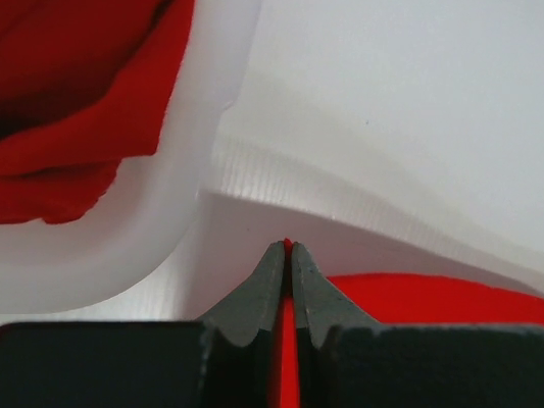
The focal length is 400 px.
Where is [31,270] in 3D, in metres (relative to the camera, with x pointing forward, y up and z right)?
(0.105, -0.017, -0.062)

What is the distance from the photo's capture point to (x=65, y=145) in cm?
10.0

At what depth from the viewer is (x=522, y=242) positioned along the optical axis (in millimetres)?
305

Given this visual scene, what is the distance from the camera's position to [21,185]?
10.7cm

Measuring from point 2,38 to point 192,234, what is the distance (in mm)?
140

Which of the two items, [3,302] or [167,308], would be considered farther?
[167,308]

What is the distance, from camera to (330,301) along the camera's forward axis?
0.09 meters

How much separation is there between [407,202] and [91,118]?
215mm

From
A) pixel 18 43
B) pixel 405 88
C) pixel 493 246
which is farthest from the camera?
pixel 493 246

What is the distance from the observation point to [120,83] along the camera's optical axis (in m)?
0.10

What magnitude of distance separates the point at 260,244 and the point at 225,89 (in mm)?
89

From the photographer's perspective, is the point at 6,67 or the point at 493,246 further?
the point at 493,246

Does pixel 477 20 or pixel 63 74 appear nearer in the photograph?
pixel 63 74

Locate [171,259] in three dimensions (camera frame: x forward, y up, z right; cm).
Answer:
(22.0, -3.0, -5.4)

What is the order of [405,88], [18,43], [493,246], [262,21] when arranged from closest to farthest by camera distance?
[18,43], [262,21], [405,88], [493,246]

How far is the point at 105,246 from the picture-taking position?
0.360ft

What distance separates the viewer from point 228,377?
0.05 meters

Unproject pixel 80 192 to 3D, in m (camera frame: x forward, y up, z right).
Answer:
(0.109, 0.003, -0.051)

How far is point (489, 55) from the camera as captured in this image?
26.6 cm

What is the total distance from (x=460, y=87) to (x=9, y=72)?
25.5 cm

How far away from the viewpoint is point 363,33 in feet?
0.77

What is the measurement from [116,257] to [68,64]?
0.05 m

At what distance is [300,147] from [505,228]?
183 mm
